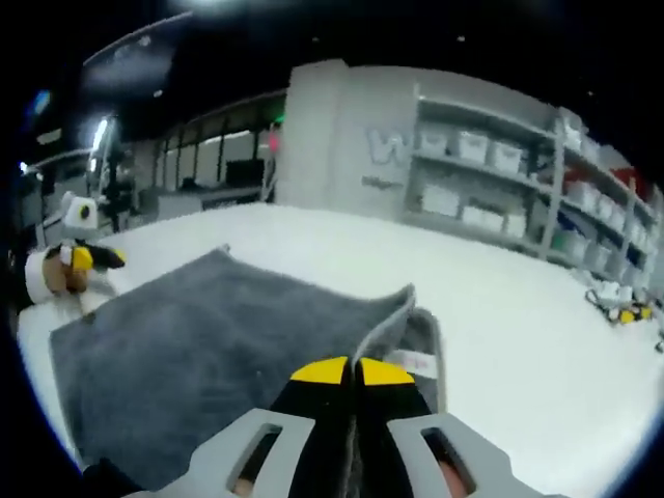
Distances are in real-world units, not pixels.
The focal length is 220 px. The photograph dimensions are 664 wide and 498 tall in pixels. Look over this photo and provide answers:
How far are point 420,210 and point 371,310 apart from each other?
2074mm

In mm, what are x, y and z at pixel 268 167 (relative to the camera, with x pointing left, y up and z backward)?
(981, 1128, -2474)

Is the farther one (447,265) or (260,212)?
(260,212)

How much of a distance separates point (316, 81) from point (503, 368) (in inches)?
121.41

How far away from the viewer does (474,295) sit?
332 millimetres

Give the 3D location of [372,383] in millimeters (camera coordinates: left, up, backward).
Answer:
(-11, -52, -80)

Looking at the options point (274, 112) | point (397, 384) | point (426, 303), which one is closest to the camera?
point (397, 384)

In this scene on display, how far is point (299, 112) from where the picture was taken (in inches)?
89.69

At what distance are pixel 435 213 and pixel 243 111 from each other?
12.293 ft

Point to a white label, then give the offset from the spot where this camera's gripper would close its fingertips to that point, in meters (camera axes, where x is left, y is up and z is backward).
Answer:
(410,361), offset (-0.047, -0.039, -0.051)

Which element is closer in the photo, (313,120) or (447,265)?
(447,265)

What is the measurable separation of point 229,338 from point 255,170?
3.39 metres

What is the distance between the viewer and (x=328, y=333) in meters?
0.20

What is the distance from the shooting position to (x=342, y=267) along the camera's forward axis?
1.269 ft

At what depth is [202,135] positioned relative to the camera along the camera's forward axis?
341.8cm

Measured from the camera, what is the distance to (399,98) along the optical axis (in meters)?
2.07

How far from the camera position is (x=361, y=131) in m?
2.31

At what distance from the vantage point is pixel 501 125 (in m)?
1.46
